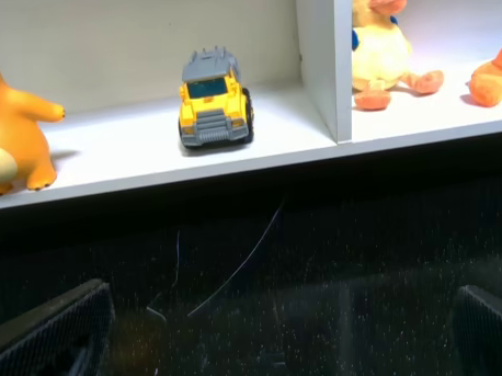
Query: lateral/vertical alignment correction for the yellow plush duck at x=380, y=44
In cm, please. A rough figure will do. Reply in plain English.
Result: Needs 10 cm to the right and 5 cm up to point at the yellow plush duck at x=380, y=44.
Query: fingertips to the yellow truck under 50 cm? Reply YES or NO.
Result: YES
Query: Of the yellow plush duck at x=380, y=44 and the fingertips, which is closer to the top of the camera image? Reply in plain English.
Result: The yellow plush duck at x=380, y=44 is closer to the top edge than the fingertips.
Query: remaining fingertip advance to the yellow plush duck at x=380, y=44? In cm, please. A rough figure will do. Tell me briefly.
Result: 31 cm ahead.
